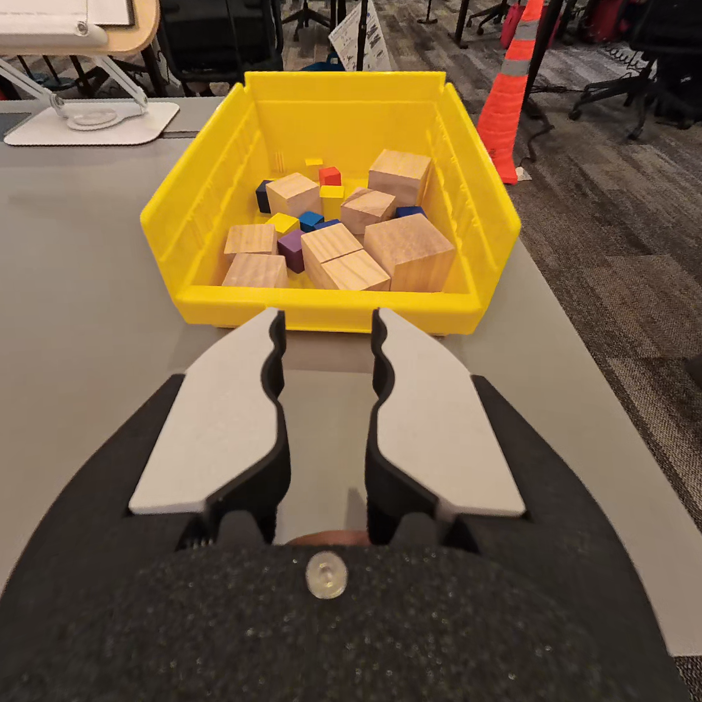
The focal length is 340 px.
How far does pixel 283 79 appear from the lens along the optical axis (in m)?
0.350

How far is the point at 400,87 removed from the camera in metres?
0.357

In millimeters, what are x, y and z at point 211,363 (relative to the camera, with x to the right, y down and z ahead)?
(-39, 3, 93)

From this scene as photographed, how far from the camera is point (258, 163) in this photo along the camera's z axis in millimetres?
377

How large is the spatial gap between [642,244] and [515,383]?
1707mm

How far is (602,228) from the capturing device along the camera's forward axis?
1544 millimetres

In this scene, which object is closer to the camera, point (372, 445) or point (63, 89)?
point (372, 445)

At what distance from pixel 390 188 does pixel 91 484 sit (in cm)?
33.6

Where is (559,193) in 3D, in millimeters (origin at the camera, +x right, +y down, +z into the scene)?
(1012, -780, 1713)

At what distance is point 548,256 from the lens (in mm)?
1424

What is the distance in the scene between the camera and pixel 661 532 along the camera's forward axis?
19.7 cm

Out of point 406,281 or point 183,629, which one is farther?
point 406,281

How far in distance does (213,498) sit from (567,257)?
1.674m

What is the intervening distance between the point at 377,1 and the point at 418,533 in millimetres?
7015

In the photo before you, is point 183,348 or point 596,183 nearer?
point 183,348

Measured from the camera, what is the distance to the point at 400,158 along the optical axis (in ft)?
1.112

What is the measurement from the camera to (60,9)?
347 millimetres

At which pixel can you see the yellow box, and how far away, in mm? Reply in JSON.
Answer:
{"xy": [329, 305], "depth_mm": 223}
